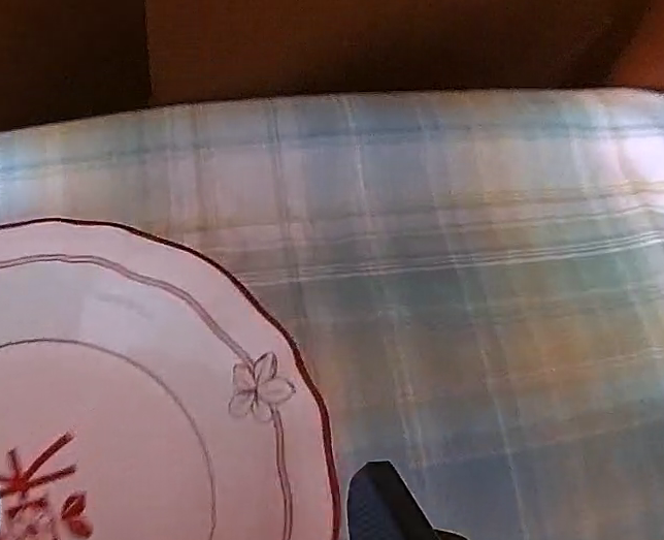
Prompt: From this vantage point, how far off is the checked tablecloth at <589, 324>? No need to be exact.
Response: About 0.24 m

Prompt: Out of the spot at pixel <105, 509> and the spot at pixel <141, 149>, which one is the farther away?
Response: The spot at pixel <141, 149>

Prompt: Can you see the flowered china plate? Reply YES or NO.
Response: YES

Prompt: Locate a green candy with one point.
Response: No green candy visible

